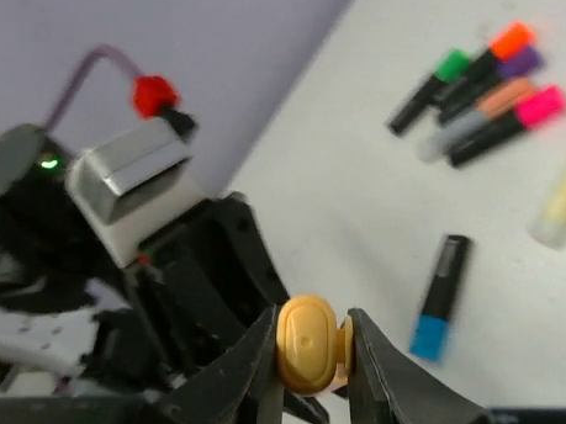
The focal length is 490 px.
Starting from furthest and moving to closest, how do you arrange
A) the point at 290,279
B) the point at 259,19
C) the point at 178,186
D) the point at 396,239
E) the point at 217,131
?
the point at 217,131, the point at 259,19, the point at 290,279, the point at 396,239, the point at 178,186

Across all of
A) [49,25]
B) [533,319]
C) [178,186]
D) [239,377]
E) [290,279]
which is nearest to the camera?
[239,377]

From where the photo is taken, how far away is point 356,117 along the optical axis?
0.597 metres

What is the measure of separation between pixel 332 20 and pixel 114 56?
0.332m

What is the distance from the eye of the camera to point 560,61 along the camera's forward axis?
39.2 centimetres

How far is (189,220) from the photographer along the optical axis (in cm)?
25.7

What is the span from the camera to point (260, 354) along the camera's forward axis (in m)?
0.100

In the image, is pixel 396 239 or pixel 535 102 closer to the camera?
pixel 535 102

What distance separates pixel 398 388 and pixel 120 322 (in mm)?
505

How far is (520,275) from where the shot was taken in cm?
34.2

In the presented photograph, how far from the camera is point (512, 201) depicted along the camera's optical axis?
14.70 inches

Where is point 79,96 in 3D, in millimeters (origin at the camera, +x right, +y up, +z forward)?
(-285, 161, 711)

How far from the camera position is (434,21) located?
0.552 m

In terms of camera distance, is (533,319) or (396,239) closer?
(533,319)

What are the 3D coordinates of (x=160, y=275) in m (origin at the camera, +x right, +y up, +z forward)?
(-0.057, -0.030, 0.231)

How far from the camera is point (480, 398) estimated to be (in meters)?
0.328

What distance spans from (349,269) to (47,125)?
48.8 cm

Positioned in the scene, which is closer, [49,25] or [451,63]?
[451,63]

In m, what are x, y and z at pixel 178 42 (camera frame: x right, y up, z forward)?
(-0.149, 0.242, 0.719)

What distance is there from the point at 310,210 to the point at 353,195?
74 millimetres

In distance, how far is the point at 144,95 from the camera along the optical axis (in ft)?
0.723

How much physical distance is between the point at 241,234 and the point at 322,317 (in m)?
0.149

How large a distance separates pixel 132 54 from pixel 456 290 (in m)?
0.560
